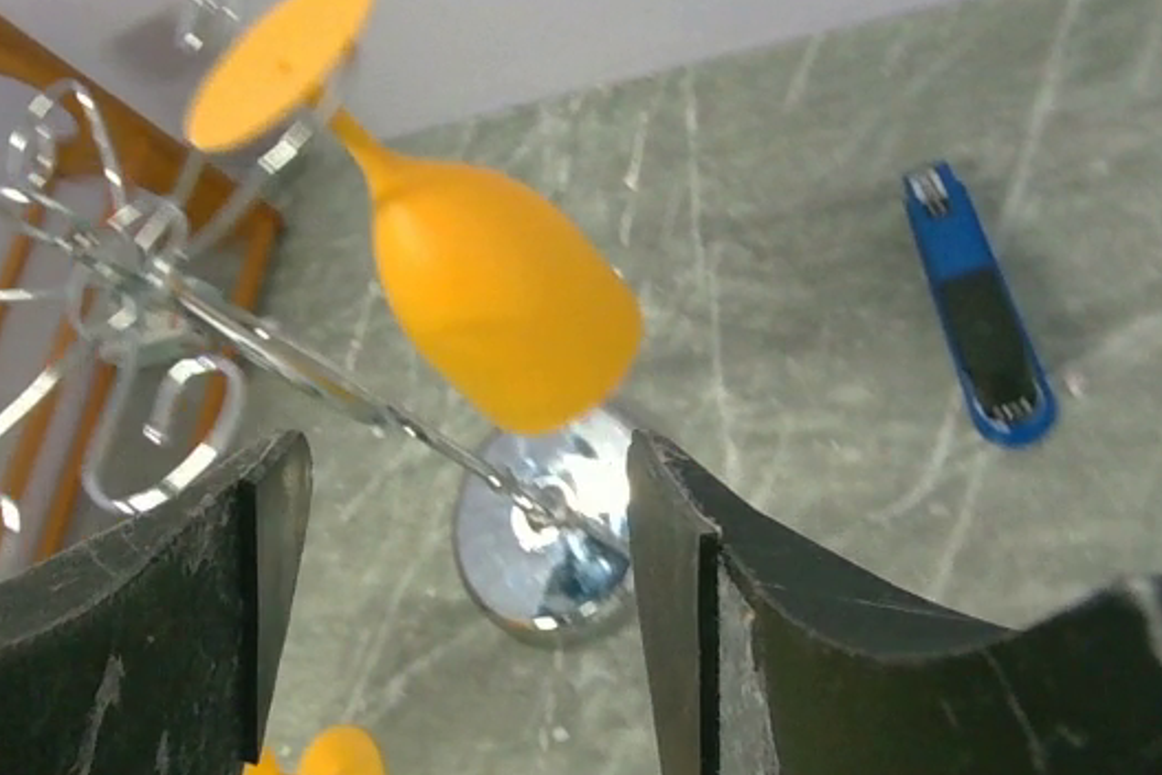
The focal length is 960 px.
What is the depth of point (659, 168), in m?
0.647
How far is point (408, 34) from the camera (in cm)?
71.5
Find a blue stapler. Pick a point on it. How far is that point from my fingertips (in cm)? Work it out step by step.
Where the fingertips would meet: pixel (466, 457), depth ≈ 14.9 cm
Blue stapler: pixel (989, 342), depth ≈ 42.1 cm
Ahead = object depth - fingertip depth = 42.1 - 14.9 = 27.2 cm
Right of the fingertips ≈ 22.1 cm
Down from the fingertips ≈ -1.6 cm
Total distance = sqrt(ahead^2 + right^2 + down^2) = sqrt(27.2^2 + 22.1^2 + (-1.6)^2) = 35.1 cm
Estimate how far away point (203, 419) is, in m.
0.790
